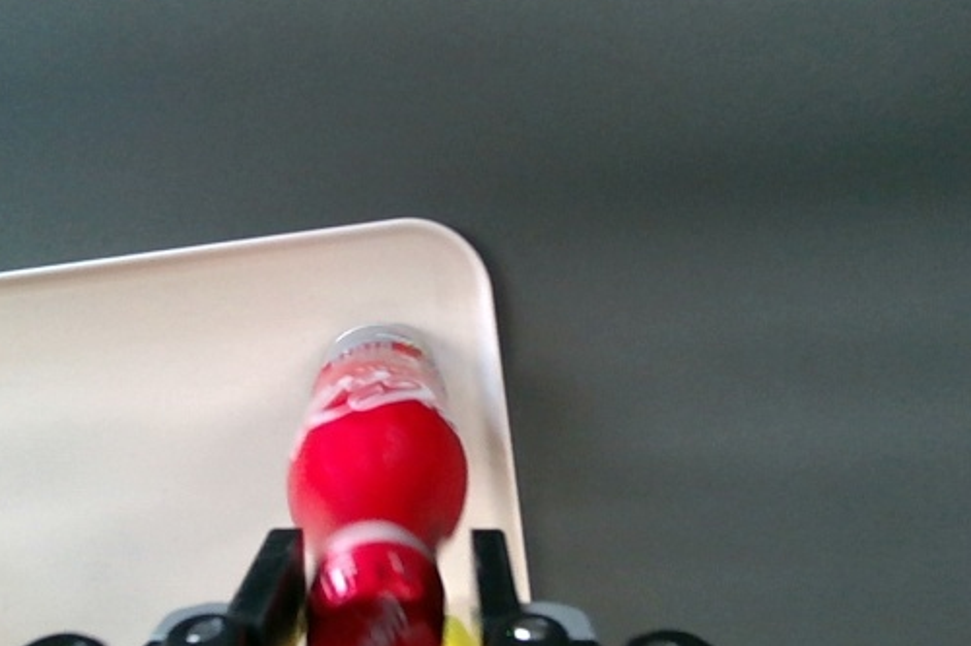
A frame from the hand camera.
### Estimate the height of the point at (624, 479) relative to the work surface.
0 mm

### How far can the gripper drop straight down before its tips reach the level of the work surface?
166 mm

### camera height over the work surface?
319 mm

